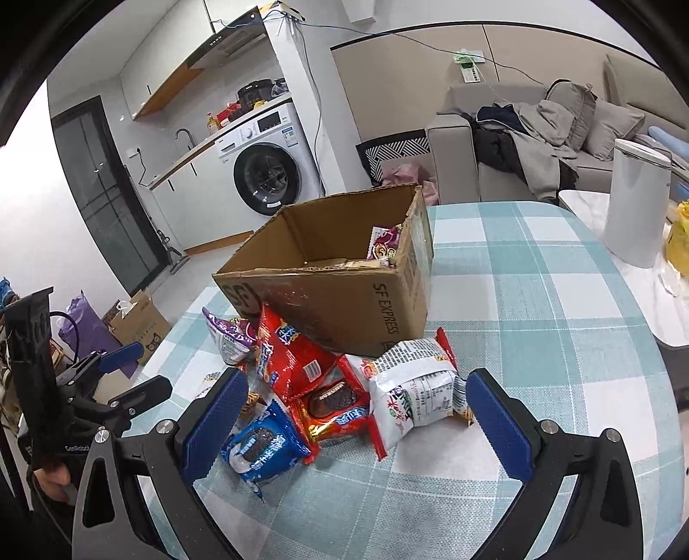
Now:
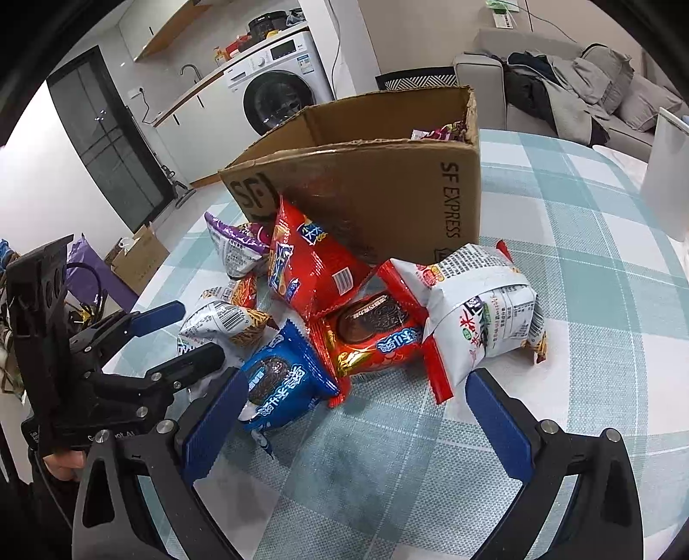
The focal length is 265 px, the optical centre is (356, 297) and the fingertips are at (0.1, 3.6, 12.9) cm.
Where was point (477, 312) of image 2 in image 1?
[399, 396]
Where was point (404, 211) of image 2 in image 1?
[353, 317]
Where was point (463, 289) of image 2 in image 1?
[391, 380]
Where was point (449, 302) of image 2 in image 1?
[380, 390]
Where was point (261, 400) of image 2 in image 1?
[253, 458]
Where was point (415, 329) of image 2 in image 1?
[364, 407]
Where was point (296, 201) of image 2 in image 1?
[274, 306]
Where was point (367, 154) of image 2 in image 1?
[321, 278]
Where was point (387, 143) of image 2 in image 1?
[333, 270]
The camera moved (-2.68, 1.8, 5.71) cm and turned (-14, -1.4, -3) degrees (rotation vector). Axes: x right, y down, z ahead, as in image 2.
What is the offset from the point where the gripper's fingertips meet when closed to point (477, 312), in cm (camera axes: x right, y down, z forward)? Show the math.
Match in image 1: (399, 396)
Lens distortion: too large to triangulate
Depth by eye ≈ 11.5 cm
Right of the camera ≈ 5.7 cm
Down from the camera ≈ 0.7 cm
From the fingertips = (right, down, depth) − fingertips = (5.7, 0.7, 11.5) − (0.1, 3.6, 12.9) = (5.6, -2.9, -1.4) cm
Is that point where the fingertips would close? no
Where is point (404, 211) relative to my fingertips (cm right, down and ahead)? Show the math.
Match in image 1: (353, 317)
Lens distortion: small
With the camera's turn undone = (353, 317) rotated by (14, 1.4, 3) degrees = (360, 252)
Shift in x = 360 − 404 = -44 px
Pixels from centre = 360 − 356 = 4 px
Depth = (focal length × move right − pixels from centre × move ahead) / shift = (265 × (-2.68) − 4 × 5.71) / (-44) = (-710.2 − 22.84) / (-44) = -733.04 / (-44) = 16.7 cm
Right of the camera ≈ 3.2 cm
Down from the camera ≈ -5.7 cm
From the fingertips = (right, down, depth) − fingertips = (3.2, -5.7, 16.7) − (0.1, 3.6, 12.9) = (3.1, -9.3, 3.8) cm
Is that point where the fingertips would close? no
